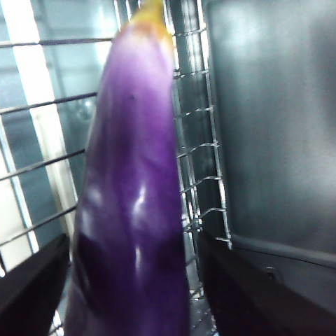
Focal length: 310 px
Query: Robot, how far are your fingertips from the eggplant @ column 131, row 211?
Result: About 0.017 metres.
